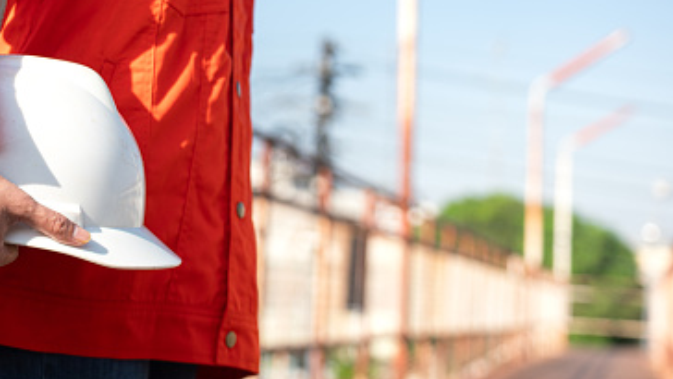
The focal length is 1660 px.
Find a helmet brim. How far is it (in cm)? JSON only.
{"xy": [106, 246], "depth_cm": 143.1}
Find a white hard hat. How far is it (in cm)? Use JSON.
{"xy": [48, 163], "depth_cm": 144.7}
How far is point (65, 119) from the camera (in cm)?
147.0
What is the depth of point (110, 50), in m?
1.618
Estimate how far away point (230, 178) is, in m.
1.725
